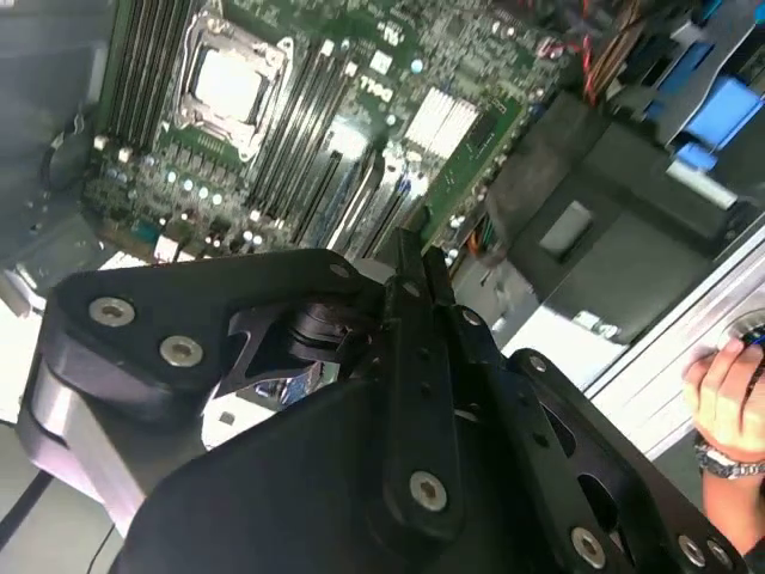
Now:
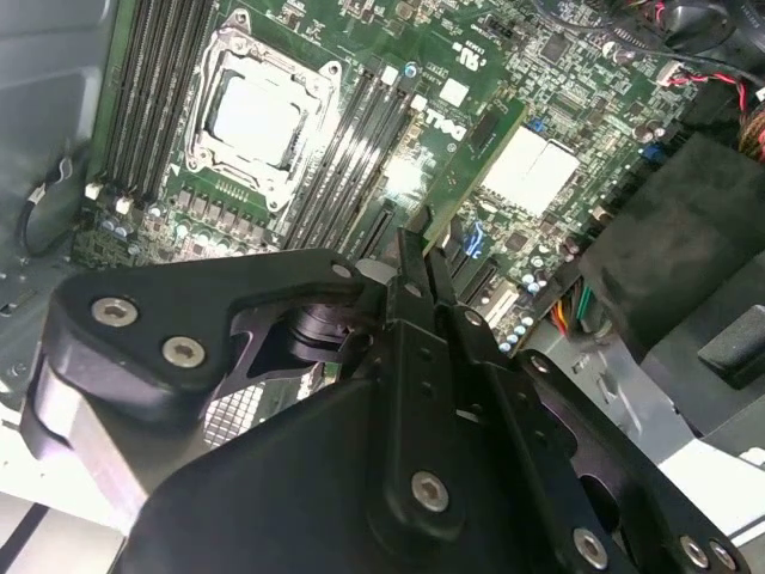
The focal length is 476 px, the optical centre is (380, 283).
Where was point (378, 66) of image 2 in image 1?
[321, 41]
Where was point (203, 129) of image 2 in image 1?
[187, 93]
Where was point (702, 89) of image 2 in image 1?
[572, 59]
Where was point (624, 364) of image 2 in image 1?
[508, 269]
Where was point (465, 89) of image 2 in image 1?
[389, 59]
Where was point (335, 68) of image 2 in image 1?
[288, 44]
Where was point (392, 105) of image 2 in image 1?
[333, 73]
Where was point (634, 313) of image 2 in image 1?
[509, 224]
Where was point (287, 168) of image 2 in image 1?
[254, 123]
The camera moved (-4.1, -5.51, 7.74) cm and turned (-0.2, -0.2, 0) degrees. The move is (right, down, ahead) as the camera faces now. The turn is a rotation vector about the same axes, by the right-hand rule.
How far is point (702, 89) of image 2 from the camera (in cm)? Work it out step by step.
In image 1: (572, 59)
Lens distortion: small
Corrected for the turn = (572, 59) rotated by (0.2, 0.2, 0) degrees = (574, 57)
Shift in x = 574 - 702 = -128 px
Pixels from centre = 574 - 380 = 194 px
Depth = (focal length * move right - pixels from centre * move ahead) / shift = (476 * (-4.1) - 194 * 7.74) / (-128) = (-1951.6 - 1501.56) / (-128) = -3453.16 / (-128) = 27.0 cm
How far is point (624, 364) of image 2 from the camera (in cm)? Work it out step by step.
In image 1: (508, 269)
Lens distortion: small
Corrected for the turn = (508, 269) rotated by (0.2, 0.2, 0) degrees = (510, 267)
Shift in x = 510 - 624 = -114 px
Pixels from centre = 510 - 380 = 130 px
Depth = (focal length * move right - pixels from centre * move ahead) / shift = (476 * (-4.1) - 130 * 7.74) / (-114) = (-1951.6 - 1006.2) / (-114) = -2957.8 / (-114) = 25.9 cm
